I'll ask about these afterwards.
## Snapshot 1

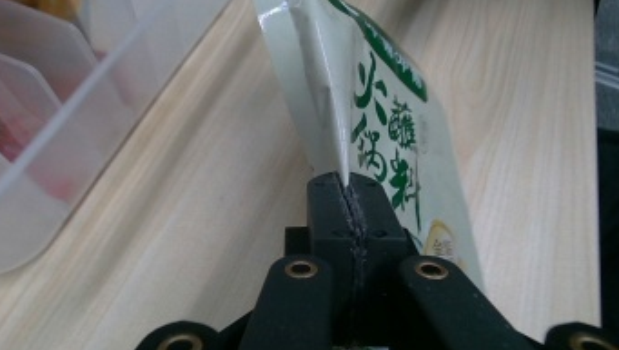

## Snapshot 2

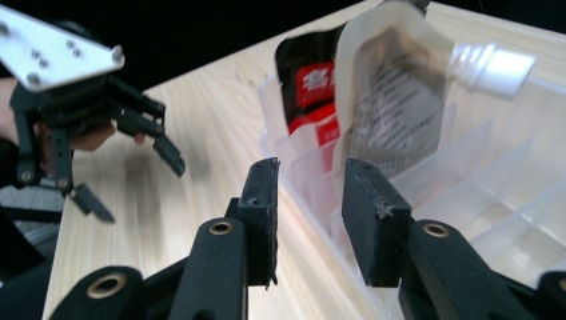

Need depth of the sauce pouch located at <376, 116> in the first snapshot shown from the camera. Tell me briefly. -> Roughly 13.8 cm.
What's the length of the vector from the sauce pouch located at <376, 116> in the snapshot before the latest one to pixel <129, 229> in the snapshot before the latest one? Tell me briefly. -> Just about 11.4 cm.
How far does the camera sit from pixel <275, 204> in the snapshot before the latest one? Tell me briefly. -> Around 18.0 cm.
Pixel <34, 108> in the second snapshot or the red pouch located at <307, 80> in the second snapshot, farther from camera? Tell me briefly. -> It's pixel <34, 108> in the second snapshot.
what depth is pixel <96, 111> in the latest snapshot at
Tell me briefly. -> Roughly 25.2 cm from the viewpoint.
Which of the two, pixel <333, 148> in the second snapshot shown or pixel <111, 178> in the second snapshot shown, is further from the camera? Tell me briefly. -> That would be pixel <111, 178> in the second snapshot shown.
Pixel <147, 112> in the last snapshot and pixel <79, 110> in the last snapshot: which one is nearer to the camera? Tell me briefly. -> Looks like pixel <79, 110> in the last snapshot.
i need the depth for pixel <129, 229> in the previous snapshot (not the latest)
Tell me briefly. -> About 16.8 cm.
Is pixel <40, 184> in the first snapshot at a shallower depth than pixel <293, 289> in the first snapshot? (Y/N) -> N
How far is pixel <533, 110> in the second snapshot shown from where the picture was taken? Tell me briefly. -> Maybe 17.0 cm.
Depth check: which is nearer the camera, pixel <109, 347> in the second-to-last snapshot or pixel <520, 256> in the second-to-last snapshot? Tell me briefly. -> It looks like pixel <109, 347> in the second-to-last snapshot is nearer.
